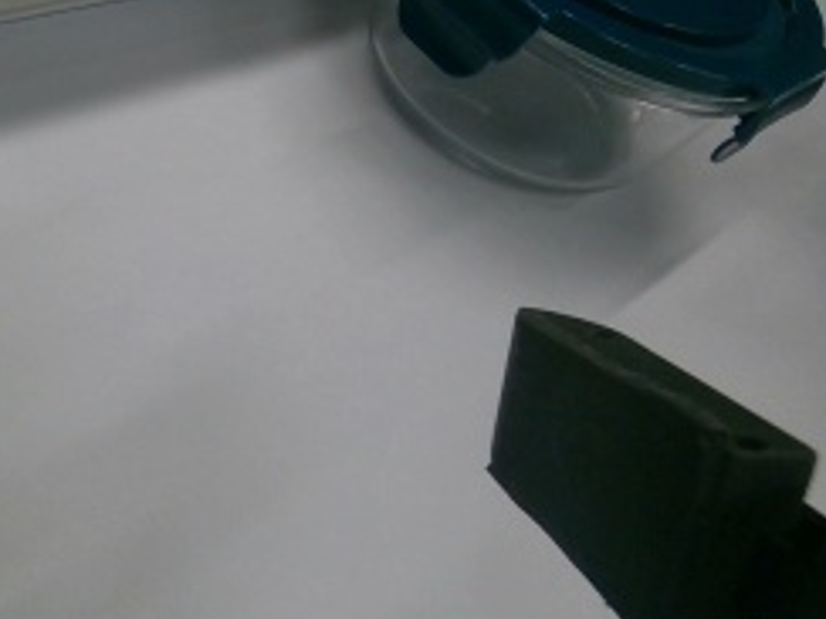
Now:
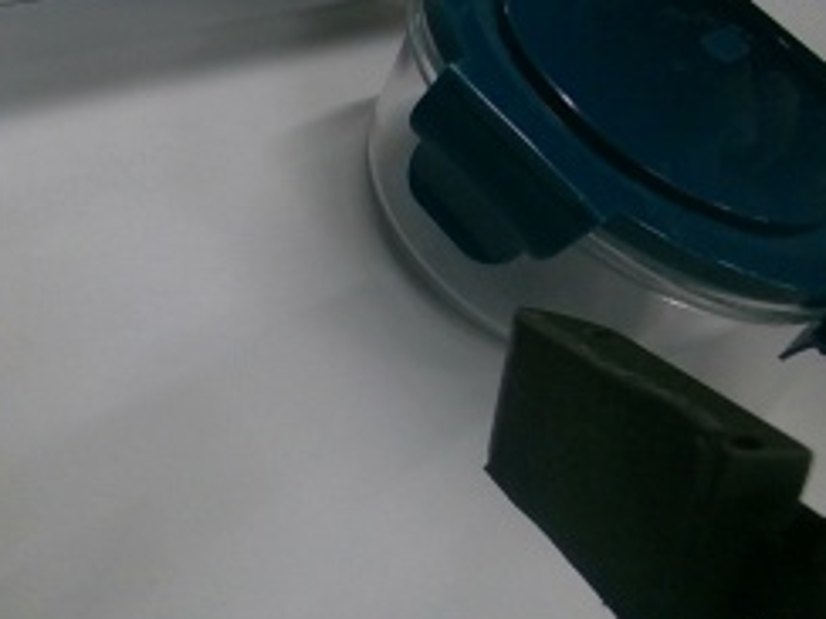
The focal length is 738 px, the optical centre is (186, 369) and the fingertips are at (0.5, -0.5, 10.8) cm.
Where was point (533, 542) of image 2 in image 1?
[539, 541]
